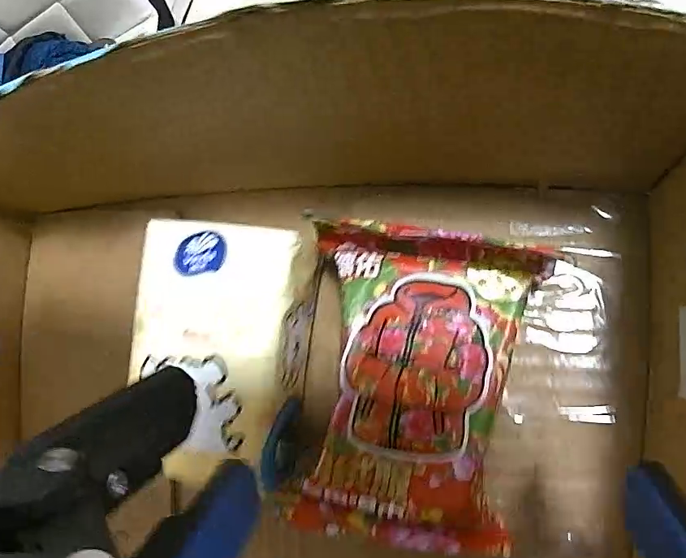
> Find the distance between the surface at [236, 131] and the camera. Reply in plain English.
Seen from the camera, the surface at [236, 131] lies at a depth of 6.2 inches.
> From this vantage point, how far off is the surface at [581, 374]? Reply in plain English.
Along the camera's viewing axis, the surface at [581, 374] is 6.4 inches out.
> Work out how far the surface at [236, 131] is from the surface at [322, 304]. Reply in plain English.
From the surface at [236, 131] to the surface at [322, 304] it is 2.9 inches.
> Say how far the surface at [581, 374] is from the surface at [87, 417]. Reply in plain English.
The vector from the surface at [581, 374] to the surface at [87, 417] has a length of 6.1 inches.
> depth from camera for the surface at [322, 304]
Reply in plain English.
From the lens, the surface at [322, 304] is about 7.7 inches away.
> Which is farther from the spot the photo was taken from, the surface at [17, 343] or the surface at [295, 207]? Reply in plain English.
Comparing the surface at [295, 207] and the surface at [17, 343], the more distant object is the surface at [17, 343].
> How far is the surface at [87, 417] from me, looking through this camera? Reply in plain English.
In camera coordinates, the surface at [87, 417] has a depth of 3.2 inches.
> How far does the surface at [591, 126] lie from the point of view of this shot? Reply in plain English.
The range from the camera to the surface at [591, 126] is 4.9 inches.
